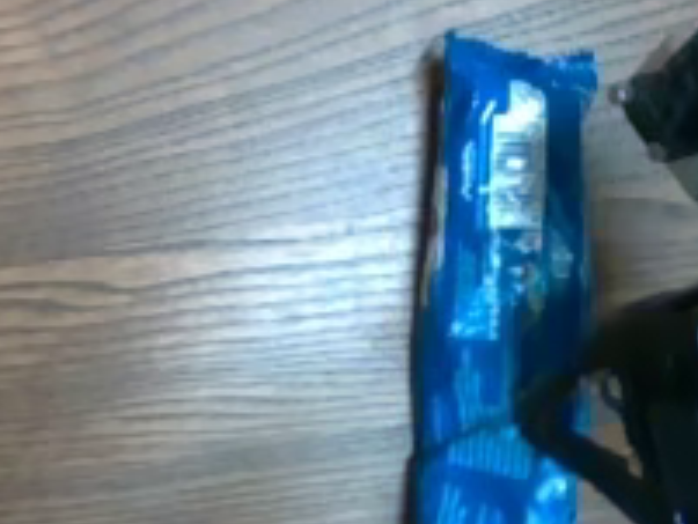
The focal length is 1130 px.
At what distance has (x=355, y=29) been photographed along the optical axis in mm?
400

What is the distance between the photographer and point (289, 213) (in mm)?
393

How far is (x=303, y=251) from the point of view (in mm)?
392

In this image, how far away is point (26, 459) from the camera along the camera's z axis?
0.38m

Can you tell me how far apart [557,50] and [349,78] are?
75mm

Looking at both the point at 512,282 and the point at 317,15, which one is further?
the point at 317,15

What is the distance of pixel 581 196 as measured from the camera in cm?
38.5

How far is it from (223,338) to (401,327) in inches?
2.42

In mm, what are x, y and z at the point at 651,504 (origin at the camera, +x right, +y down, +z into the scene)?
(78, 63, 297)

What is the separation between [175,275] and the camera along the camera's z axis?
15.21 inches

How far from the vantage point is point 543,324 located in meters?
0.37

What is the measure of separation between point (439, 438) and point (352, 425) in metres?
0.04

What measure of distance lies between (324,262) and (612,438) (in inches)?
4.40

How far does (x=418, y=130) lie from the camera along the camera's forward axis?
1.312ft

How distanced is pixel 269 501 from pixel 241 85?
0.14 m

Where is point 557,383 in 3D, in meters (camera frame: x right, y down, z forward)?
(0.061, 0.036, 0.336)

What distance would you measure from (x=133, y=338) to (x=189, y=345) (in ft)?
0.06

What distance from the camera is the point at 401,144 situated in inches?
15.71

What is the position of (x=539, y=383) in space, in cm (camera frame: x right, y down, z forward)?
(5.7, 3.7, 34.6)

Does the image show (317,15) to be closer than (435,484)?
No
